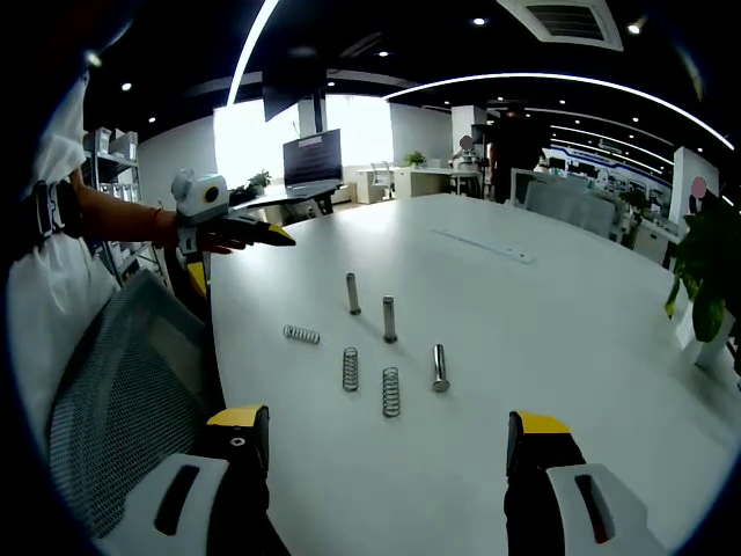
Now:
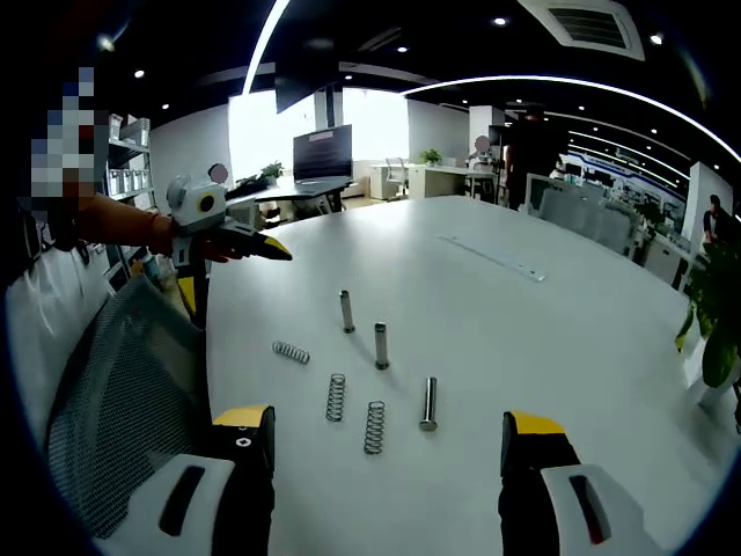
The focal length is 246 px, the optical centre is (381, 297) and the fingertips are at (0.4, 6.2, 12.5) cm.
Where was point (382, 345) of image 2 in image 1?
[390, 319]
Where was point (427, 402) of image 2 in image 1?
[437, 365]
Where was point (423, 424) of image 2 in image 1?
[436, 384]
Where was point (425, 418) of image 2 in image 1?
[437, 379]
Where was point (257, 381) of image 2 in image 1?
[269, 365]
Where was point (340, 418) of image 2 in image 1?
[356, 388]
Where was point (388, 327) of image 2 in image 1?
[395, 301]
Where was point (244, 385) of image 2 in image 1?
[257, 369]
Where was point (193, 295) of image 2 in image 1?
[203, 281]
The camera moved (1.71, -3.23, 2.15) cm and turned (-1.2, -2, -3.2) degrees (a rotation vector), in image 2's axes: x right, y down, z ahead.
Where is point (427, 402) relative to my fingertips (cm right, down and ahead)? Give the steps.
In image 1: (437, 365)
Lens distortion: too large to triangulate
Depth by eye ≈ 22.1 cm
Right of the camera ≈ 4.5 cm
Down from the camera ≈ 10.3 cm
From the fingertips = (right, down, depth) - fingertips = (4.5, 10.3, 22.1) - (0.4, 6.2, 12.5) = (4.1, 4.1, 9.6) cm
Between the fingers? no
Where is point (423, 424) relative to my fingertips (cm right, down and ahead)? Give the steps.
In image 1: (436, 384)
Lens distortion: too large to triangulate
Depth by eye ≈ 20.2 cm
Right of the camera ≈ 3.8 cm
Down from the camera ≈ 11.7 cm
From the fingertips = (right, down, depth) - fingertips = (3.8, 11.7, 20.2) - (0.4, 6.2, 12.5) = (3.4, 5.5, 7.7) cm
Between the fingers? no
